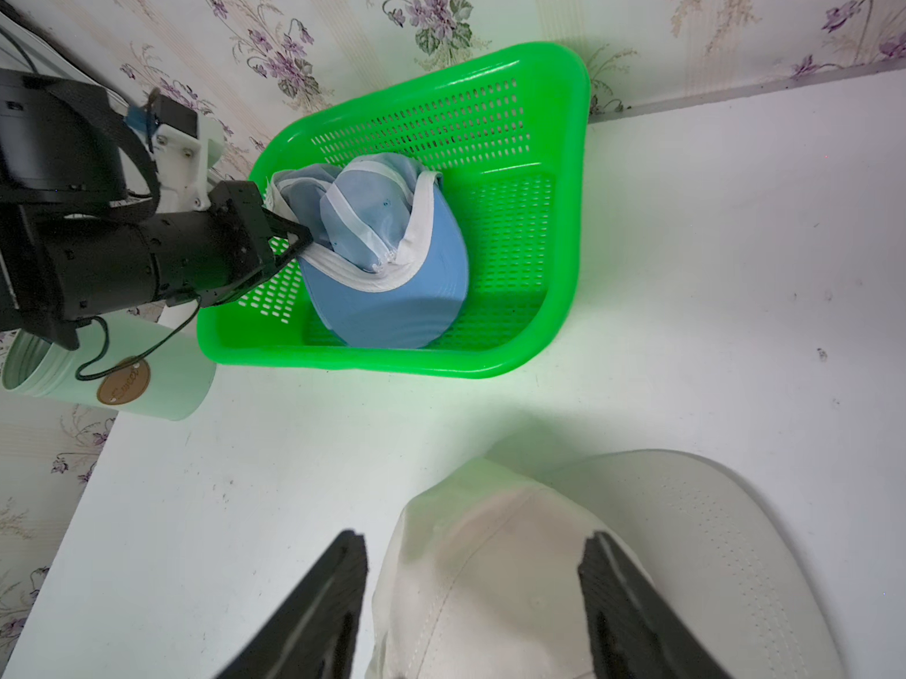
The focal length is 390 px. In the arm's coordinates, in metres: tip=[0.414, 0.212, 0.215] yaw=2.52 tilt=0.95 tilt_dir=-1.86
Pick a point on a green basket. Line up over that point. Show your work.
Green basket: pixel (490, 118)
Where the gripper would land: (591, 527)
Gap right in the picture ≈ -0.045 m
Gap up in the picture ≈ 0.328 m
Picture right, in the arm's axes = (cos(yaw), sin(yaw)) = (cos(2.52), sin(2.52)) = (-0.813, 0.582)
Picture up, in the arm's axes = (-sin(yaw), cos(yaw)) = (-0.582, -0.813)
Move = gap right × picture right + gap up × picture up = -0.045 × (-0.813, 0.582) + 0.328 × (-0.582, -0.813) = (-0.154, -0.293) m
Goal = tip + move = (0.414, 0.212) + (-0.154, -0.293) = (0.260, -0.081) m
Length of the move = √((-0.154)² + (-0.293)²) = 0.331 m
Lined up to begin with (within 0.02 m)? 0.331 ≥ 0.02, so no
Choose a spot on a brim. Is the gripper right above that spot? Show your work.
Brim: pixel (398, 320)
Where the gripper would land: (591, 527)
Gap right in the picture ≈ -0.163 m
Gap up in the picture ≈ 0.173 m
Picture right, in the arm's axes = (cos(yaw), sin(yaw)) = (cos(2.52), sin(2.52)) = (-0.813, 0.582)
Picture up, in the arm's axes = (-sin(yaw), cos(yaw)) = (-0.582, -0.813)
Move = gap right × picture right + gap up × picture up = -0.163 × (-0.813, 0.582) + 0.173 × (-0.582, -0.813) = (0.032, -0.236) m
Goal = tip + move = (0.414, 0.212) + (0.032, -0.236) = (0.446, -0.024) m
Length of the move = √(0.032² + (-0.236)²) = 0.238 m
Lined up (within 0.02 m)? 0.238 ≥ 0.02, so no
